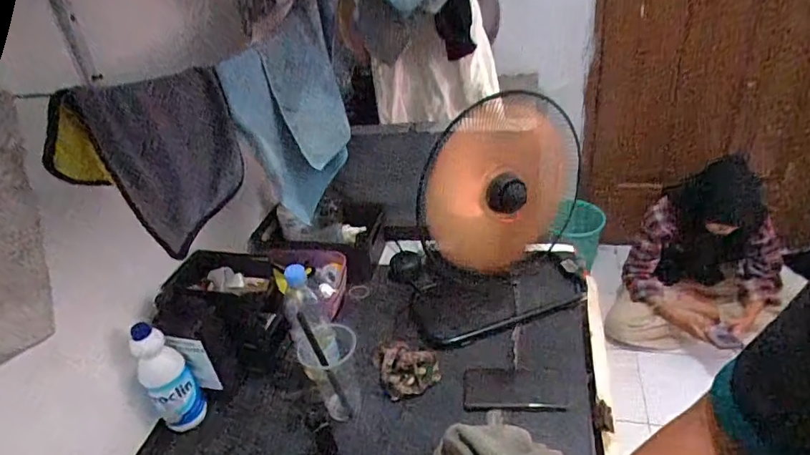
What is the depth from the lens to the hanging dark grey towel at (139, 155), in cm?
59.4
